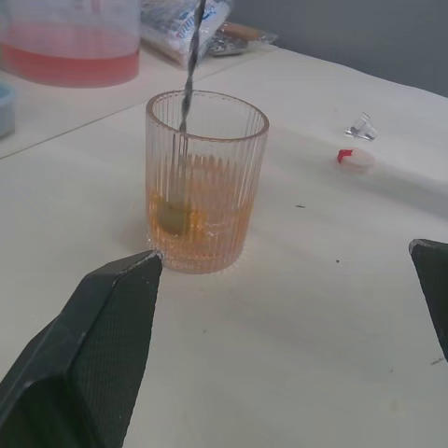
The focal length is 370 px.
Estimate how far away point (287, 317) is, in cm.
22.2
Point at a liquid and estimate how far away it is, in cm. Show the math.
Position in the image: (60, 55)
Endpoints: (69, 86), (70, 24)
Size in pixels = sqrt((70 - 69)^2 + (86 - 24)^2) = 62 px
True size: about 6.4 cm
Distance from the camera = focal length * true size / size in pixels = 370 * 6.4 / 62 = 38.2 cm
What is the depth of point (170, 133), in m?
0.189
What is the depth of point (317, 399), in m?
0.183
